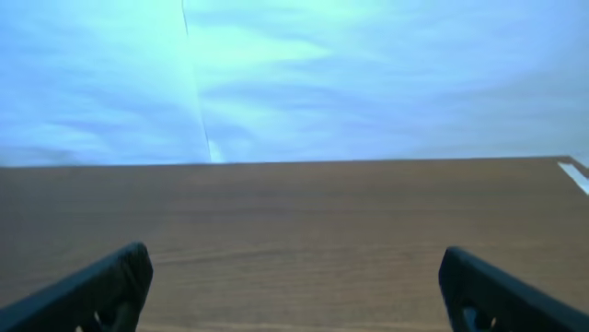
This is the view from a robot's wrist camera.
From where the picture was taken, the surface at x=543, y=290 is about 38.6 centimetres away.
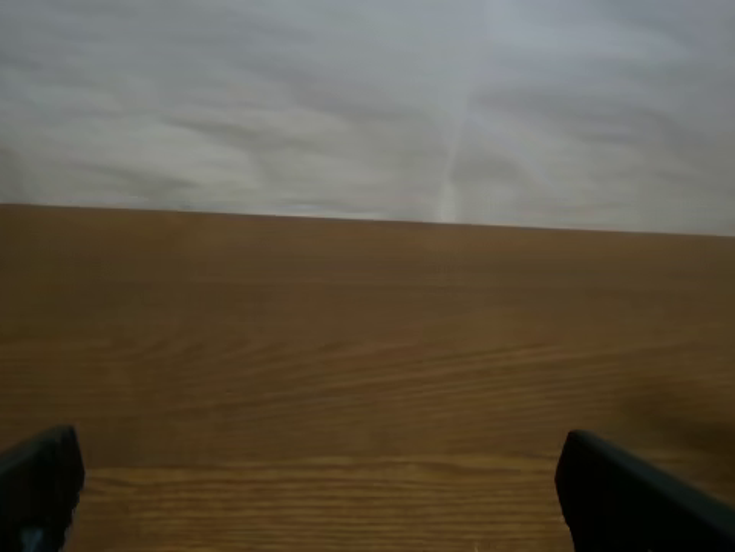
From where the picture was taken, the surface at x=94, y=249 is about 48.7 centimetres away.
